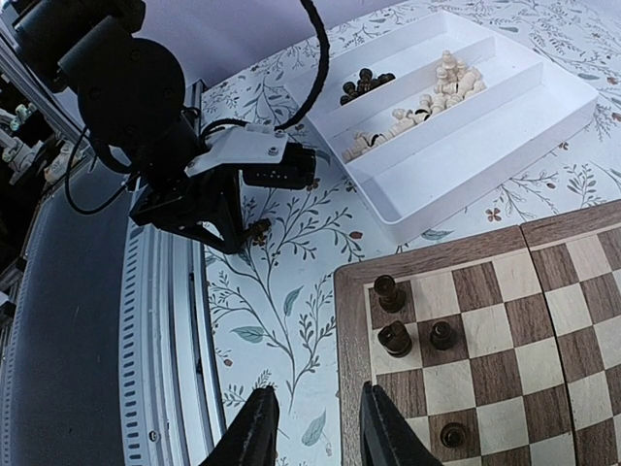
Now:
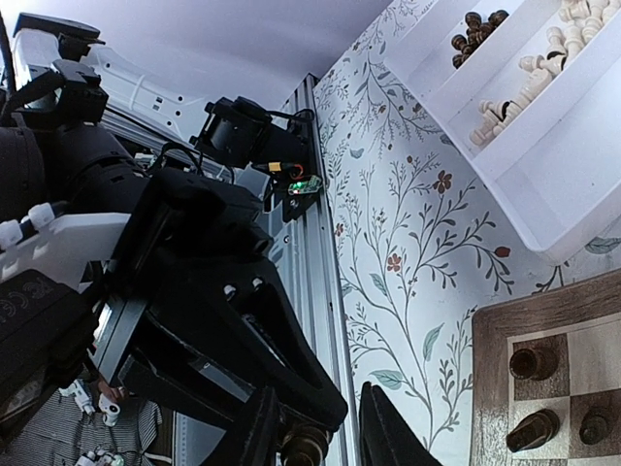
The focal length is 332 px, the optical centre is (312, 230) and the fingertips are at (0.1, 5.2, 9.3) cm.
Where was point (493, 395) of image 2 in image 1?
[354, 327]
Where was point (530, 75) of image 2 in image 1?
[399, 121]
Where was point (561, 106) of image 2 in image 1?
[417, 144]
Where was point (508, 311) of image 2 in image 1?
[364, 266]
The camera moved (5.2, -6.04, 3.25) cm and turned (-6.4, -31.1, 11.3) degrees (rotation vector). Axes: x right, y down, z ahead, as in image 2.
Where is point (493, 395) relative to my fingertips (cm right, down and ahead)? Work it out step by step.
In image 1: (354, 327)
Lens distortion: too large to triangulate
Depth by eye ~ 14.0 cm
Right of the camera ~ 9.4 cm
Down from the camera ~ 8.6 cm
From the fingertips = (right, down, depth) - fingertips = (9.4, 8.6, 14.0) - (0.1, 5.2, 9.3) = (9.3, 3.4, 4.7) cm
If I closed now, would that point be between the fingertips? no
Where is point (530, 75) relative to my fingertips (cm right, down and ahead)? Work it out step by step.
In image 1: (399, 121)
Lens distortion: too large to triangulate
Depth by eye ~ 18.2 cm
Right of the camera ~ 15.5 cm
Down from the camera ~ -11.0 cm
From the fingertips = (right, down, depth) - fingertips = (15.5, -11.0, 18.2) - (0.1, 5.2, 9.3) = (15.4, -16.2, 8.9) cm
If I closed now, would that point be between the fingertips? no
